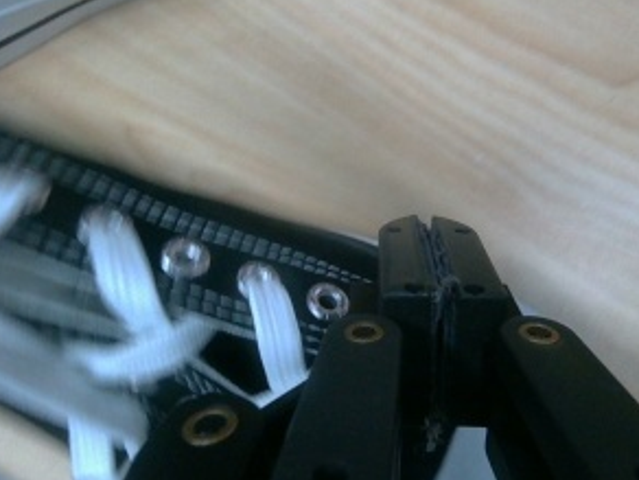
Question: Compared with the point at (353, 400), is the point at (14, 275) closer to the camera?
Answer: No.

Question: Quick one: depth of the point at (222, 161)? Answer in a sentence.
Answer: The camera is 177 millimeters from the point at (222, 161).

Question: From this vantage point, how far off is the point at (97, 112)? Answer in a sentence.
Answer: The camera is 186 millimeters from the point at (97, 112).

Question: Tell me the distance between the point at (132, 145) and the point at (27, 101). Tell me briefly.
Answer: About 44 millimeters apart.

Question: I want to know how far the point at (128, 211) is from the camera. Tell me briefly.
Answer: Maybe 170 millimeters.

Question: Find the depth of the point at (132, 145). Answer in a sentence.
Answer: I'd say 182 millimeters.

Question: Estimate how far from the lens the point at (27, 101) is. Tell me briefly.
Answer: 189 millimeters from the camera.

